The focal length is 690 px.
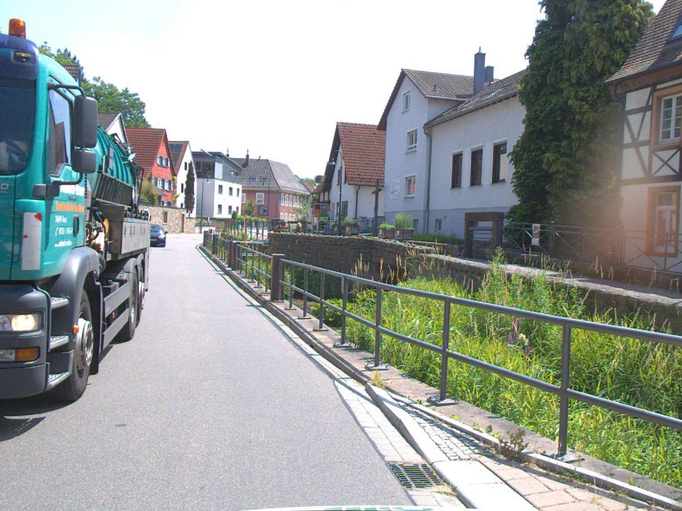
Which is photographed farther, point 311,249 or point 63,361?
point 311,249

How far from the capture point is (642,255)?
20296 millimetres

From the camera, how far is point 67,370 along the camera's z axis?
6.17 meters

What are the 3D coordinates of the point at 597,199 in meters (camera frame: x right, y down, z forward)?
(8.76, -1.81, 23.43)

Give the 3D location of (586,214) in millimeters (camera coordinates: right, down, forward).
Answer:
(8571, -1357, 23960)

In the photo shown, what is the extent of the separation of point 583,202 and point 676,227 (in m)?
4.92

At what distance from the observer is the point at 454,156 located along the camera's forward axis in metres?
36.9

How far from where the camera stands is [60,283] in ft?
20.3

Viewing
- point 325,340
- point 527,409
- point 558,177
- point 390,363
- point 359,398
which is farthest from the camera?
point 558,177

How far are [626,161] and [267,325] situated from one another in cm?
1371

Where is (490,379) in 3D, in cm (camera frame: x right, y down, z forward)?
(155, 123, 714)

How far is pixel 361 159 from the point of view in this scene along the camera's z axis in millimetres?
55935

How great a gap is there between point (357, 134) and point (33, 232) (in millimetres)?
53417

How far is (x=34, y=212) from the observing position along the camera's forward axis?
5.49m

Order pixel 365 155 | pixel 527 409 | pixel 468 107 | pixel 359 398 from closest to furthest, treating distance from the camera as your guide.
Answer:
pixel 527 409 < pixel 359 398 < pixel 468 107 < pixel 365 155

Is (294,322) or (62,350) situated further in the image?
(294,322)

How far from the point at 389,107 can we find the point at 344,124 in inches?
466

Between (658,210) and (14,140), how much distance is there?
18350 millimetres

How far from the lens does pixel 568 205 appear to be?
24181mm

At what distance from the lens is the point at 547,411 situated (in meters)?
7.02

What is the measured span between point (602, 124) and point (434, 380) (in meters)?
18.5

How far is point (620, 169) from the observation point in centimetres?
2141

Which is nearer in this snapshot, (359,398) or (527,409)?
(527,409)
